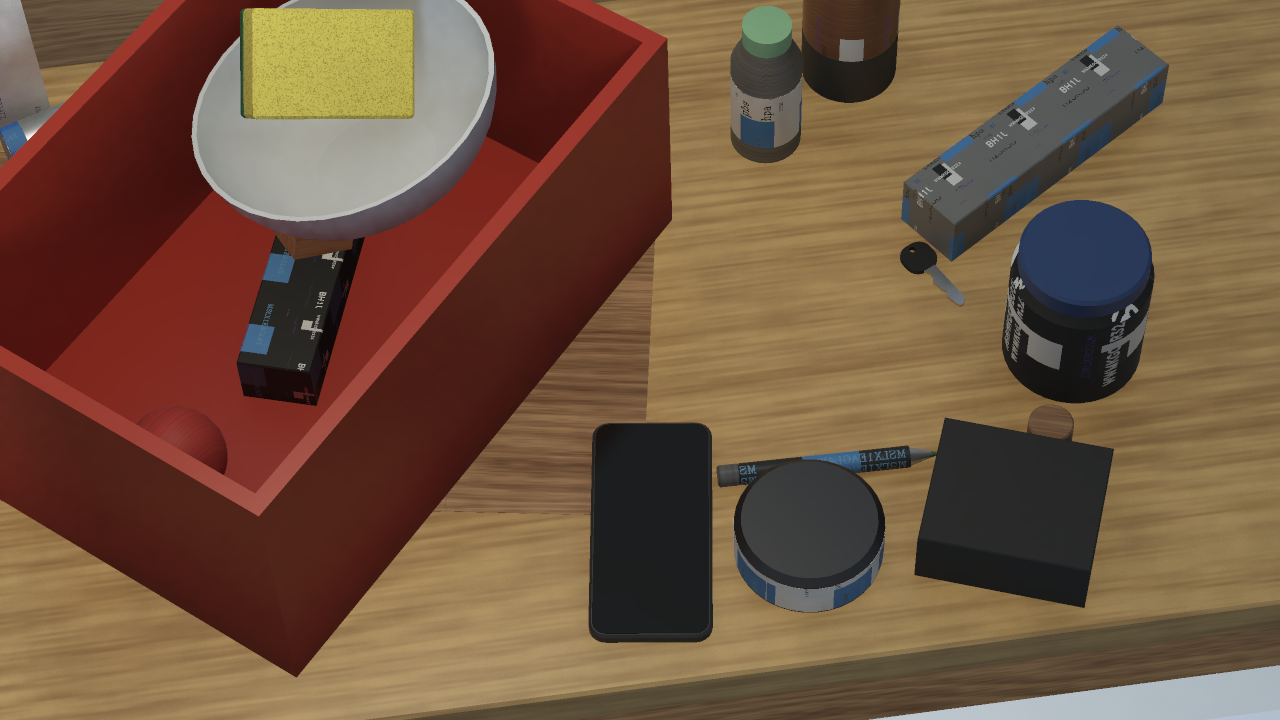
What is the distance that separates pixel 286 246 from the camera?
1859 millimetres

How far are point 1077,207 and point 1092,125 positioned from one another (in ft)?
0.439

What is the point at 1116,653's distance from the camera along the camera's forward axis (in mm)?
2799

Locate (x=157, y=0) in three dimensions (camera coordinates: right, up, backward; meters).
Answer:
(-0.498, 0.371, -3.263)

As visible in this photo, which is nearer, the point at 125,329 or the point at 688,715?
the point at 125,329

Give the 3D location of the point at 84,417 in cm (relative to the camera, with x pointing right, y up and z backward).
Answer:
(-29.2, -3.0, -166.0)

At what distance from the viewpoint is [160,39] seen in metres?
1.816

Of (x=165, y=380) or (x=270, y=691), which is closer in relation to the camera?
(x=270, y=691)

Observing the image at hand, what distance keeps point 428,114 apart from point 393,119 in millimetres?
22

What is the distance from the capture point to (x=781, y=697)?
2.782 metres

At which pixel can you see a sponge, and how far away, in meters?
[327, 63], 1.808 meters

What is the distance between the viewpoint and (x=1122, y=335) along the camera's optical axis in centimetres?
179.7

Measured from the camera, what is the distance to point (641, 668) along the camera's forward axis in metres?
1.757

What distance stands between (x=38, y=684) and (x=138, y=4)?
160.7cm

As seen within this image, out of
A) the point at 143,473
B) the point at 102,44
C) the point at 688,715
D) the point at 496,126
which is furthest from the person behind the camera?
the point at 102,44

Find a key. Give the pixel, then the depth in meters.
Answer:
(928, 266), 1.906 meters

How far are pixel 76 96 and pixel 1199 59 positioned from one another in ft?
2.317

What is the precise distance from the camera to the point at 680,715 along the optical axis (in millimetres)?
2775

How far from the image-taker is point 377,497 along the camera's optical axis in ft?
5.709
